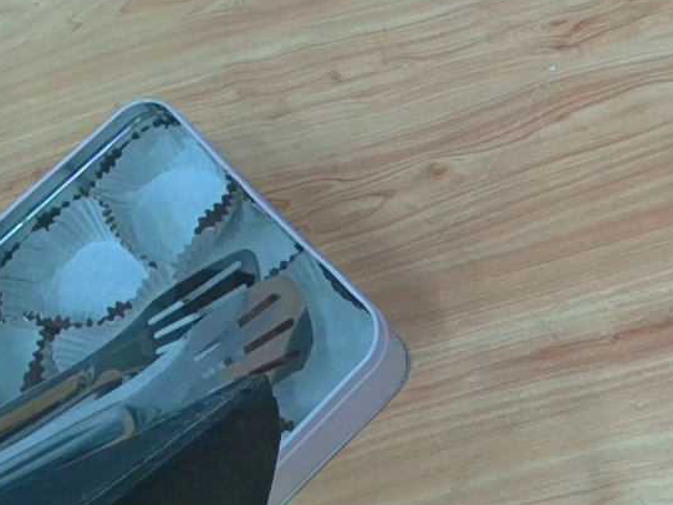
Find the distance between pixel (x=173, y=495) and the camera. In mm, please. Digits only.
109

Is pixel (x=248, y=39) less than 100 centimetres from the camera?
Yes

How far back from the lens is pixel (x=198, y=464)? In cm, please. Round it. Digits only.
12

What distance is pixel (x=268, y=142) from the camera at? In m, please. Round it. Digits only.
0.46

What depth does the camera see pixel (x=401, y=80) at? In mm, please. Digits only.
447

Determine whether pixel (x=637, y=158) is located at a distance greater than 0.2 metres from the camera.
Yes

